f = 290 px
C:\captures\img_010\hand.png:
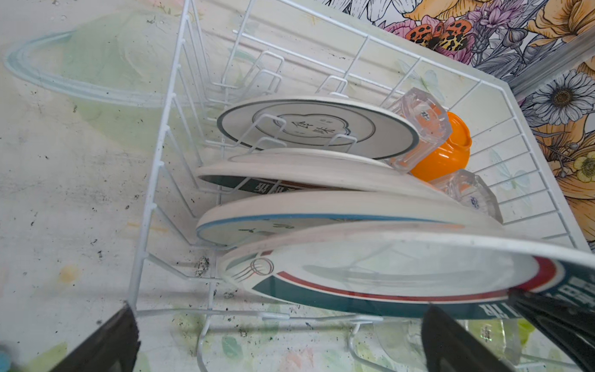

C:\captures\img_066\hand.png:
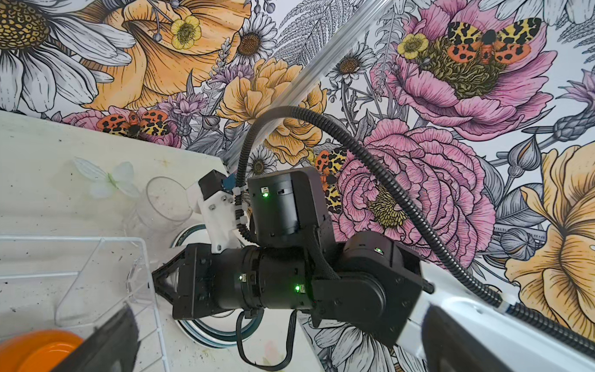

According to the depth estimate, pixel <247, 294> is 28.7 cm from the camera.
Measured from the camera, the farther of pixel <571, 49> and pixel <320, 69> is pixel <320, 69>.
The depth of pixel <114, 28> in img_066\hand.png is 43.5 cm.
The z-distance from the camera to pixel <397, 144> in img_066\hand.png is 67.0 cm.
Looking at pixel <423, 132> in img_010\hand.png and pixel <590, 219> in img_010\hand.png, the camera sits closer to pixel <423, 132> in img_010\hand.png.
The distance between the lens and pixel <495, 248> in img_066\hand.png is 57.7 cm.
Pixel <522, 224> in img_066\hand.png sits 55.9 cm from the camera.
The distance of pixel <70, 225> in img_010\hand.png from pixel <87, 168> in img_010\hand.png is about 5.0 cm.
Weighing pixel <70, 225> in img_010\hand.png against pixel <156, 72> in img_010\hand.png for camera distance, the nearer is pixel <70, 225> in img_010\hand.png.
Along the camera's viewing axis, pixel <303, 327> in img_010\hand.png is 29.4 cm out.
